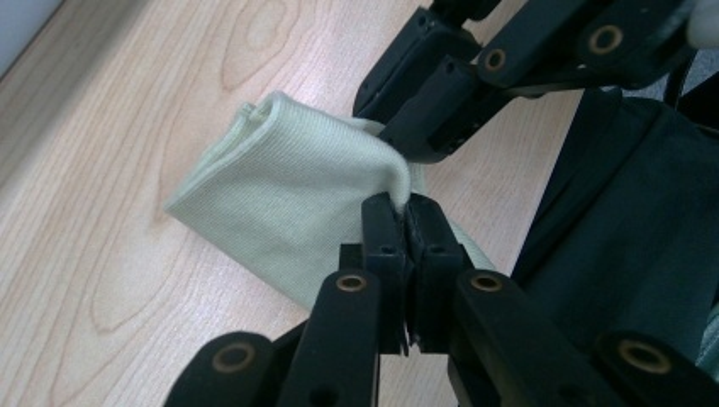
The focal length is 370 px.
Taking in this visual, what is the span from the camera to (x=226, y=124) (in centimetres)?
14.2

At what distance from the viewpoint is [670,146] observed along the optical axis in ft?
0.744

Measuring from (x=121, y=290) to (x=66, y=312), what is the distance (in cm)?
1.9

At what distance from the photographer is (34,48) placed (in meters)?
0.140

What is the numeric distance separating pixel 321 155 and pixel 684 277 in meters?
0.211

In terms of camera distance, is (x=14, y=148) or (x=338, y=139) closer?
(x=338, y=139)

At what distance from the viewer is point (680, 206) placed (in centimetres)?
20.6

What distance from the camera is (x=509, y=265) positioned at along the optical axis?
0.142 meters

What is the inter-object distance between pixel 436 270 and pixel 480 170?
0.295ft

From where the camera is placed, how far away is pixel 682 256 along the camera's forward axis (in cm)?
19.3

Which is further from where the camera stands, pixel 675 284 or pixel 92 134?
pixel 675 284

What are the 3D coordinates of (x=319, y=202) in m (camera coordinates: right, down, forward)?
(-0.010, 0.000, 0.090)

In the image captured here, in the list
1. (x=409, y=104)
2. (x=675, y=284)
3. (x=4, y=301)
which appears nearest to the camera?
(x=409, y=104)

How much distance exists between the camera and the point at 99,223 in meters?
0.133

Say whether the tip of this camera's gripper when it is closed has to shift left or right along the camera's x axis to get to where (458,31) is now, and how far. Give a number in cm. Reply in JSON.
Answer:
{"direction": "right", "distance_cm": 1.9}

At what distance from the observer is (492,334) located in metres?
0.051

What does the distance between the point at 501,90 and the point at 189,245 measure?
0.378 feet

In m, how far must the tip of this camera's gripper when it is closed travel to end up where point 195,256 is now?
0.074

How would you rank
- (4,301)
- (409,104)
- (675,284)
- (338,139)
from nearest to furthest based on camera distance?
(338,139) → (409,104) → (4,301) → (675,284)

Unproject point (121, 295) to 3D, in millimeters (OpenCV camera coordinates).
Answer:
(-85, 33, 130)

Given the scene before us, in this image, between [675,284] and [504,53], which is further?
[675,284]

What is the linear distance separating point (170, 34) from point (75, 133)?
52 millimetres

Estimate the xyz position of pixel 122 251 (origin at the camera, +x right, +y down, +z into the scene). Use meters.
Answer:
(-0.086, 0.017, 0.132)

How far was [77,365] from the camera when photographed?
12.6 centimetres

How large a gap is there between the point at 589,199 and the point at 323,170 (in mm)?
194

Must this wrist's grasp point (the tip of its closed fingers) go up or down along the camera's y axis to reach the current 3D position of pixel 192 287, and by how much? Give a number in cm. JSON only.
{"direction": "down", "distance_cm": 2.3}

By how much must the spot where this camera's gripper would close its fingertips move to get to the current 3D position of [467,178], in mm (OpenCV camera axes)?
(33, -17, 33)
